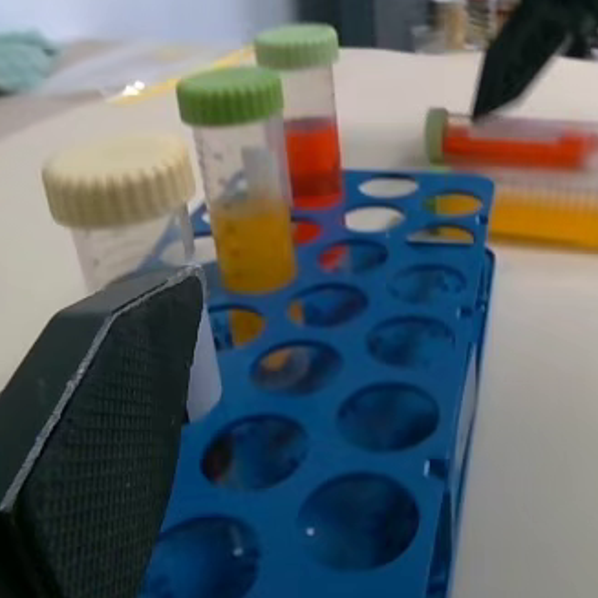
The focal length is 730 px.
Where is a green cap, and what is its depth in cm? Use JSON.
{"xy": [236, 96], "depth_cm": 21.9}
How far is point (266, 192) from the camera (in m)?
0.241
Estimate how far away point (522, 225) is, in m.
0.362
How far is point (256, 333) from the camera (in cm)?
23.9
